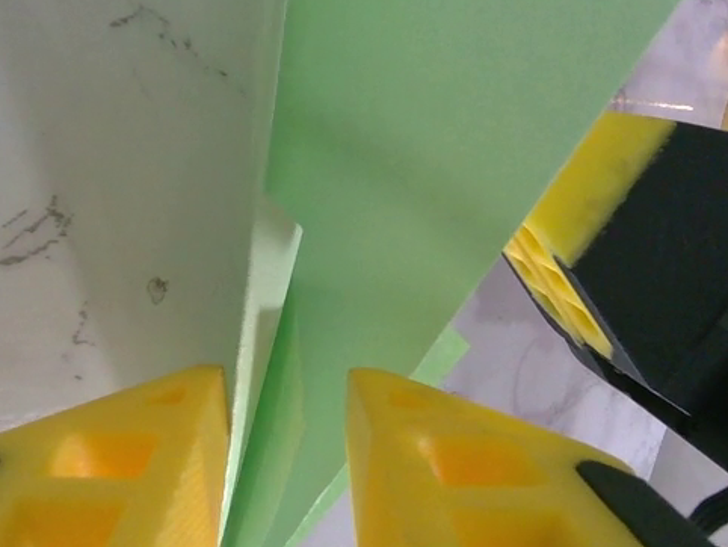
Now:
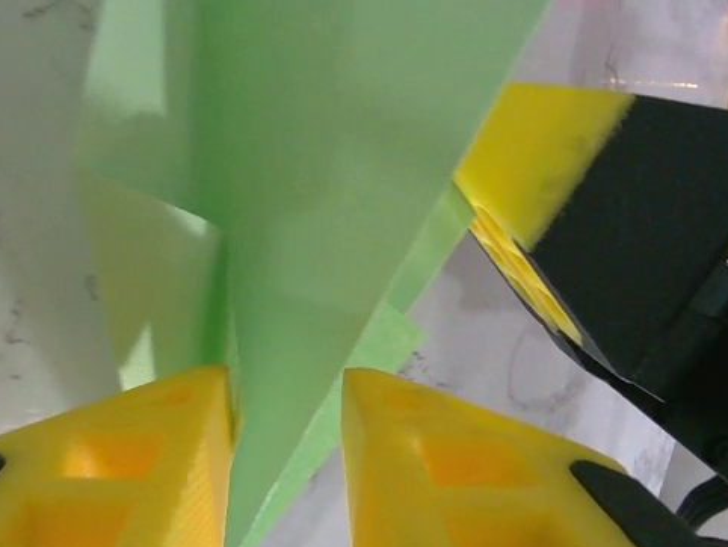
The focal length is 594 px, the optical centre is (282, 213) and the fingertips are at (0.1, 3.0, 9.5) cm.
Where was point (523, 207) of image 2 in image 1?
[565, 225]
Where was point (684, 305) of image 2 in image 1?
[714, 324]
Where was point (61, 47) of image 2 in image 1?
[142, 58]
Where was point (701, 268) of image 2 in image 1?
out of view
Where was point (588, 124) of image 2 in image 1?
[630, 148]
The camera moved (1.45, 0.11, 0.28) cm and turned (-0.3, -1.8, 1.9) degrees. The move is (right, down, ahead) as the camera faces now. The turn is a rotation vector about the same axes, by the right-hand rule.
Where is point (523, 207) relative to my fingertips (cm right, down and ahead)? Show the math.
In image 1: (565, 225)
Lens distortion: small
Without the rotation = (565, 225) rotated by (0.3, 1.8, -1.9) degrees = (588, 212)
Parallax in x = 588 − 523 = 65 px
Pixels from centre = 588 − 282 = 306 px
Depth = (focal length × move right − pixels from centre × move ahead) ÷ parallax = (594 × 1.45 − 306 × 0.28) ÷ 65 = (861.3 − 85.68) ÷ 65 = 775.62 ÷ 65 = 11.9 cm
Right of the camera = (x − centre x) × depth ÷ focal length = (523 − 282) × 11.9 ÷ 594 = 4.8 cm
Down from the camera = (y − centre y) × depth ÷ focal length = (207 − 213) × 11.9 ÷ 594 = -0.1 cm
From the fingertips = (right, down, depth) − fingertips = (4.8, -0.1, 11.9) − (0.1, 3.0, 9.5) = (4.7, -3.1, 2.4) cm
Between the fingers? no
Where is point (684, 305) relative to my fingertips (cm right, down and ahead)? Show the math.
In image 1: (714, 324)
Lens distortion: small
Without the rotation = (714, 324) rotated by (0.3, 1.8, -1.9) degrees = (746, 308)
Parallax in x = 746 − 684 = 62 px
Pixels from centre = 746 − 282 = 464 px
Depth = (focal length × move right − pixels from centre × move ahead) ÷ parallax = (594 × 1.45 − 464 × 0.28) ÷ 62 = (861.3 − 129.92) ÷ 62 = 731.38 ÷ 62 = 11.8 cm
Right of the camera = (x − centre x) × depth ÷ focal length = (684 − 282) × 11.8 ÷ 594 = 8.0 cm
Down from the camera = (y − centre y) × depth ÷ focal length = (305 − 213) × 11.8 ÷ 594 = 1.8 cm
From the fingertips = (right, down, depth) − fingertips = (8.0, 1.8, 11.8) − (0.1, 3.0, 9.5) = (7.9, -1.2, 2.3) cm
Between the fingers? no
